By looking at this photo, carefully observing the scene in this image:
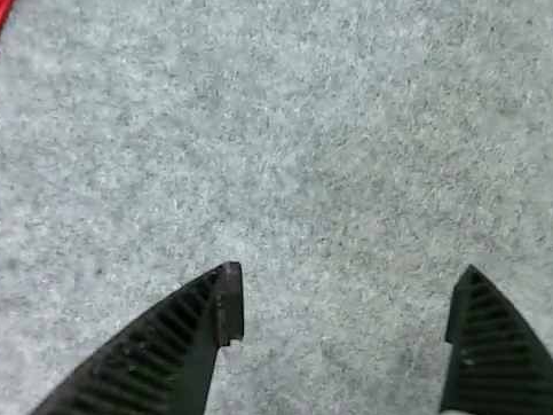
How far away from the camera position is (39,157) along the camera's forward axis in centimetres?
17.5

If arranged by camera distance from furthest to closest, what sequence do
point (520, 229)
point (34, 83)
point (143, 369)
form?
point (520, 229), point (34, 83), point (143, 369)

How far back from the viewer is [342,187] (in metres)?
0.194

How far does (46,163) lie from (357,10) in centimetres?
12.2

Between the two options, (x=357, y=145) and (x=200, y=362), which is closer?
(x=200, y=362)

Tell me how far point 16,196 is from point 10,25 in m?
0.057

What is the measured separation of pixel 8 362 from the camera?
182mm

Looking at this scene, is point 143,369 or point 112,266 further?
point 112,266

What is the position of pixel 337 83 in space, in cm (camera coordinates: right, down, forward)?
(2.2, -4.5, 18.9)

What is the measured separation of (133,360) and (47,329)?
10.4 centimetres

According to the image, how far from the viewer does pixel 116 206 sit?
0.181 metres

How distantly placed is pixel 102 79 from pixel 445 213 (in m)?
0.135

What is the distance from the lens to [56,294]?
182 mm

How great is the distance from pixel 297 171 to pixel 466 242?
7.2 cm

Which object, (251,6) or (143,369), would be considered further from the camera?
(251,6)

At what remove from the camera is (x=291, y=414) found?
0.659 feet

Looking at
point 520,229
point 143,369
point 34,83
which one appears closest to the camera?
point 143,369

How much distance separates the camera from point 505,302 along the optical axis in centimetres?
11.2

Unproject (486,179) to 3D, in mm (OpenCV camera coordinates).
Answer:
(80, -11, 203)

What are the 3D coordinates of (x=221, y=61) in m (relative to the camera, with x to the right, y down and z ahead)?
(-0.019, -0.051, 0.181)

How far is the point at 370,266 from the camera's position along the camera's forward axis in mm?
199

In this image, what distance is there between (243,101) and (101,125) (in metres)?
0.050

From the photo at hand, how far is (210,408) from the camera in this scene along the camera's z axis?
19.6 centimetres
